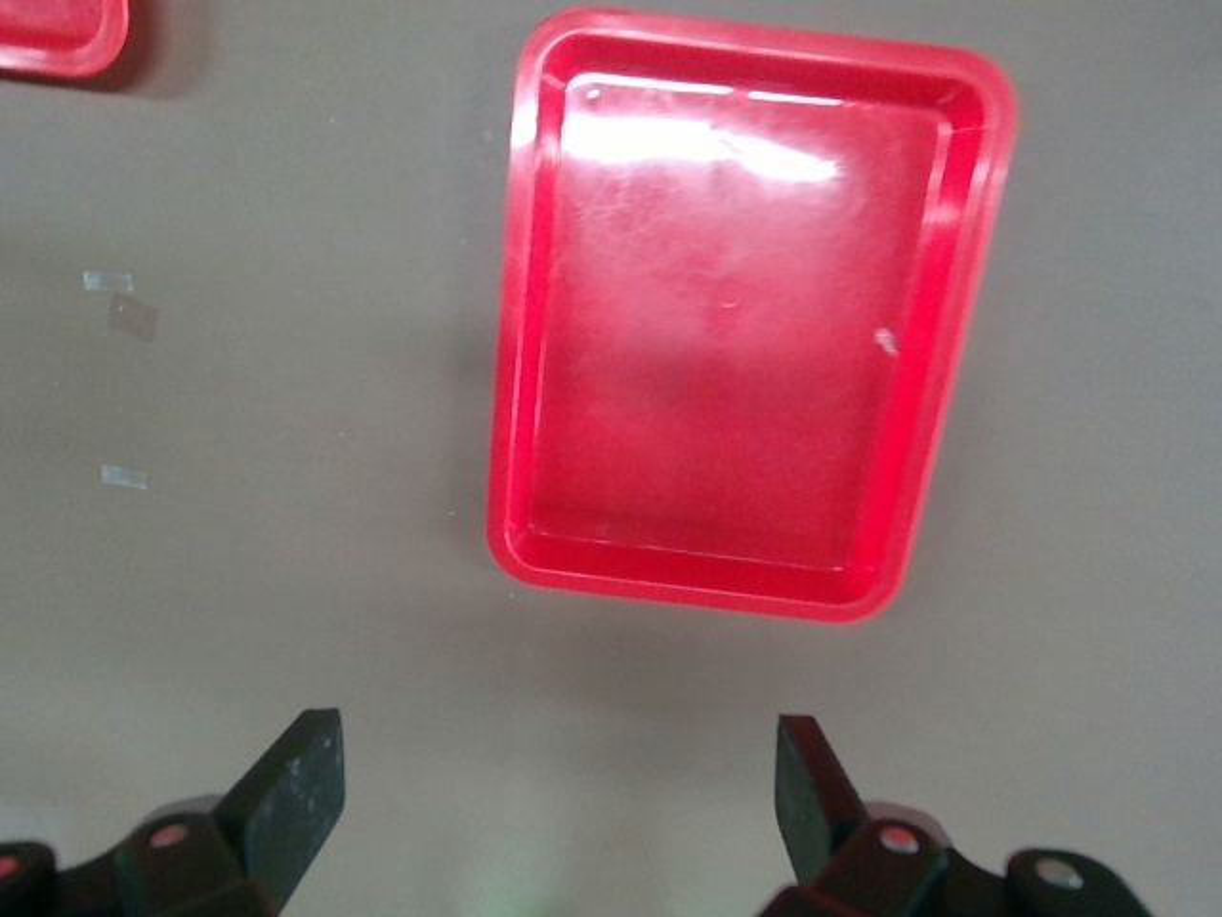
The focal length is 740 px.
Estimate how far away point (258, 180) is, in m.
0.442
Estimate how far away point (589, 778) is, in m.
0.558
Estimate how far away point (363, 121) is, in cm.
42.9
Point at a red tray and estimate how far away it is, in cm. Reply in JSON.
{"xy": [753, 209], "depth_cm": 43.0}
